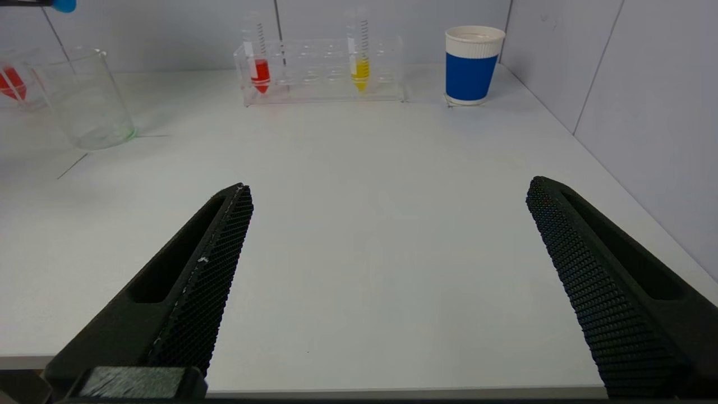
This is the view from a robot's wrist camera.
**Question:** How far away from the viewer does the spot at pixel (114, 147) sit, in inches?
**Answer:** Around 17.7 in.

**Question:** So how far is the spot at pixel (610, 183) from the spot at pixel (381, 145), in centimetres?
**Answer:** Estimated: 24.3 cm.

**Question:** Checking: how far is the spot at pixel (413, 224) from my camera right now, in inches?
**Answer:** Depth: 12.7 in.

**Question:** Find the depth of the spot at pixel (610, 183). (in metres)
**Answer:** I'd say 0.366 m.

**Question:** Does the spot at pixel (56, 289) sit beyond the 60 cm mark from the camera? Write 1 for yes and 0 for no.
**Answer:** 0

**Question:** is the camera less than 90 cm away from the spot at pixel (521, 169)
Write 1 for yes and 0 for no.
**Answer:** 1

